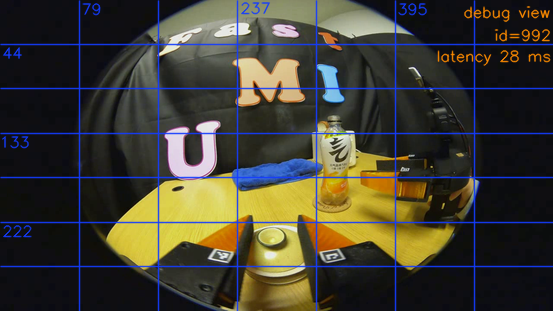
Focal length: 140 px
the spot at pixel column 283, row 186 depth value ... 0.445m.
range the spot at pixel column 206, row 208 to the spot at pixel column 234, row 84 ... 0.643m.
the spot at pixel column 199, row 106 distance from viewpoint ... 0.597m.
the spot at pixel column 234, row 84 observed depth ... 0.592m.
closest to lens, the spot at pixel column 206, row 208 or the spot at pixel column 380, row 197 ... The spot at pixel column 380, row 197.
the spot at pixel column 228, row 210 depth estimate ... 0.311m.
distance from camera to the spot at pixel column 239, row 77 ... 0.574m.
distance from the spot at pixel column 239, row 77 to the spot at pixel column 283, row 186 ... 0.627m.
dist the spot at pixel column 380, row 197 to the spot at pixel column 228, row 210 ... 0.396m.
